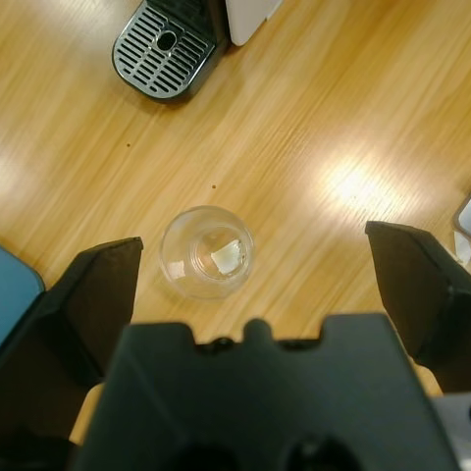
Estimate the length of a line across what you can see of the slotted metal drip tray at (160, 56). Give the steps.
Actual size ≈ 8.0 cm
Opposite edges: (123, 32), (193, 77)
Size in pixels = √((193 - 123)² + (77 - 32)²) = 83 px
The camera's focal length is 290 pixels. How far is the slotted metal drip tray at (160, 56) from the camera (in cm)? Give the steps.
Distance from the camera = focal length × actual size / size in pixels = 290 × 8.0 / 83 = 28.0 cm
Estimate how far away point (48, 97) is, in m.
0.299
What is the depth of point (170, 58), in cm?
27.1
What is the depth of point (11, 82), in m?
0.299
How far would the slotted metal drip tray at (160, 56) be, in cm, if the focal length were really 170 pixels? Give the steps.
Distance from the camera = focal length × actual size / size in pixels = 170 × 8.0 / 83 = 16.4 cm
